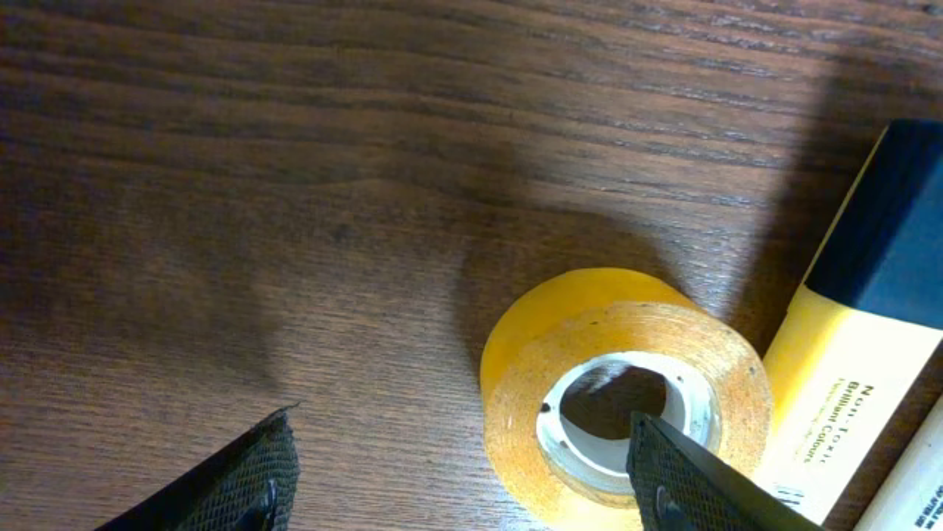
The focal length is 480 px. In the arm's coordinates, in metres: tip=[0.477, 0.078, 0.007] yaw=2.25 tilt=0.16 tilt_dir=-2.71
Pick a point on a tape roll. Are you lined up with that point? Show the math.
Tape roll: at (604, 317)
Where the gripper would land: (464, 398)
Error right in the image ≈ 0.024 m
Error up in the image ≈ 0.028 m
Image right, in the arm's axes = (cos(yaw), sin(yaw)) = (cos(2.25), sin(2.25)) = (-0.628, 0.778)
Image up, in the arm's axes = (-sin(yaw), cos(yaw)) = (-0.778, -0.628)
Move = error right · image right + error up · image up = 0.024 · (-0.628, 0.778) + 0.028 · (-0.778, -0.628) = (-0.037, 0.001) m
Goal = tip + move = (0.477, 0.078) + (-0.037, 0.001) = (0.440, 0.079) m
Distance to move = √((-0.037)² + 0.001²) = 0.037 m
Lined up (within 0.02 m)? 0.037 ≥ 0.02, so no
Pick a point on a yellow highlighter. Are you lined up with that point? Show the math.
Yellow highlighter: at (859, 337)
Where the gripper would land: (464, 398)
Error right in the image ≈ 0.073 m
Error up in the image ≈ 0.022 m
Image right, in the arm's axes = (cos(yaw), sin(yaw)) = (cos(2.25), sin(2.25)) = (-0.628, 0.778)
Image up, in the arm's axes = (-sin(yaw), cos(yaw)) = (-0.778, -0.628)
Move = error right · image right + error up · image up = 0.073 · (-0.628, 0.778) + 0.022 · (-0.778, -0.628) = (-0.063, 0.043) m
Goal = tip + move = (0.477, 0.078) + (-0.063, 0.043) = (0.414, 0.121) m
Distance to move = √((-0.063)² + 0.043²) = 0.076 m
Lined up (within 0.02 m)? 0.076 ≥ 0.02, so no
